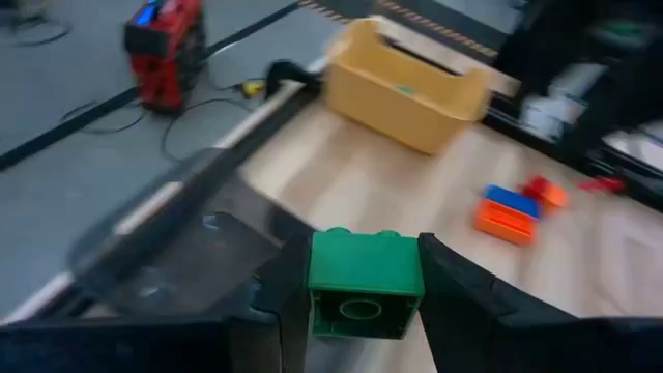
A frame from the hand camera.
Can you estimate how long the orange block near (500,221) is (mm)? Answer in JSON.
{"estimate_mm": 67}
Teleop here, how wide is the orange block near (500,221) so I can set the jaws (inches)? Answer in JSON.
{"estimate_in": 1.4}
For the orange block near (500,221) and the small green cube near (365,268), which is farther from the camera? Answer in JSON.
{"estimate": "orange block"}
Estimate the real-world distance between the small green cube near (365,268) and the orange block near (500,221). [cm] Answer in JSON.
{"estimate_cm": 34.0}
